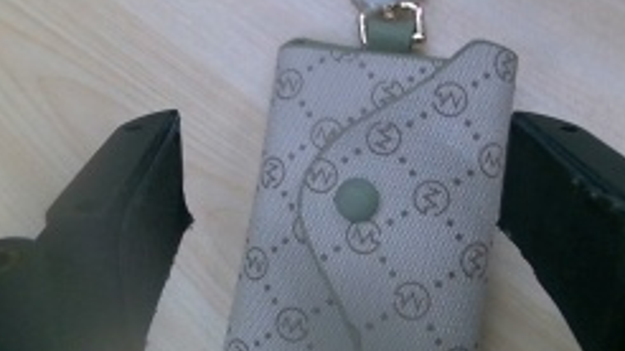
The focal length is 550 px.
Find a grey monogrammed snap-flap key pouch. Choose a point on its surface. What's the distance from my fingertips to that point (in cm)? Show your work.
Where the fingertips would meet: pixel (337, 146), depth ≈ 11.2 cm
Grey monogrammed snap-flap key pouch: pixel (351, 331), depth ≈ 13.0 cm
Forward = object depth - fingertip depth = 13.0 - 11.2 = 1.8 cm
Right of the fingertips ≈ 0.5 cm
Down from the fingertips ≈ 4.5 cm
Total distance = sqrt(forward^2 + right^2 + down^2) = sqrt(1.8^2 + 0.5^2 + 4.5^2) = 4.9 cm
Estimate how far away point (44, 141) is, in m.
0.19
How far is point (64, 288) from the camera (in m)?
0.07
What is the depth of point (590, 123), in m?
0.15
